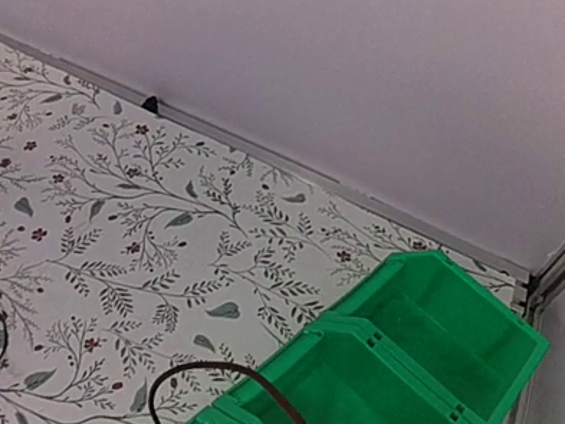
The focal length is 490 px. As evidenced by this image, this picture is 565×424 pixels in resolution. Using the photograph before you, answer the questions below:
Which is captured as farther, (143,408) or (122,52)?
(122,52)

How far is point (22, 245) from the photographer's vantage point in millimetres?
467

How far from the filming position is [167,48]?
59.4 cm

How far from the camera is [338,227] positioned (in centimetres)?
54.6

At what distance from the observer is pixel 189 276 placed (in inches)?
18.81

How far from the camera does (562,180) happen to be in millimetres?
464

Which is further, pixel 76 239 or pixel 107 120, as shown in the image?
pixel 107 120

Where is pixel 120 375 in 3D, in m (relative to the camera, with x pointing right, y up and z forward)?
(-0.145, -0.144, 0.402)

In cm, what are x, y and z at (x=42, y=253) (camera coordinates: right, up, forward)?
(-24.8, -4.3, 46.6)

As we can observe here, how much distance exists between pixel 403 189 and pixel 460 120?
0.125m

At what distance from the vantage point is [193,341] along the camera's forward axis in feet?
1.427

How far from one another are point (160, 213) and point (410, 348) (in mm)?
296

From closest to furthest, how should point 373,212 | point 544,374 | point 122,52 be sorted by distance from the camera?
point 544,374 < point 373,212 < point 122,52

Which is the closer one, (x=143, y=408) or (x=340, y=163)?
(x=143, y=408)

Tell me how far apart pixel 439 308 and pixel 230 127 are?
350 millimetres

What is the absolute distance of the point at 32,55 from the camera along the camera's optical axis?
68.7 cm

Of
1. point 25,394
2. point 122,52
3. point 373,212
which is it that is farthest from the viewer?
point 122,52

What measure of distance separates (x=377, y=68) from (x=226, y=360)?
32.3 cm

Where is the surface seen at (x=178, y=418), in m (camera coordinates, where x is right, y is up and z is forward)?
(-0.090, -0.174, 0.386)

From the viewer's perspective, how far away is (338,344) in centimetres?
39.7

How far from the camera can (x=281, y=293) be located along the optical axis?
48.2 centimetres

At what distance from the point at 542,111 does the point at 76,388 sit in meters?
0.505

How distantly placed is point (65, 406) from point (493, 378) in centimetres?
39.5
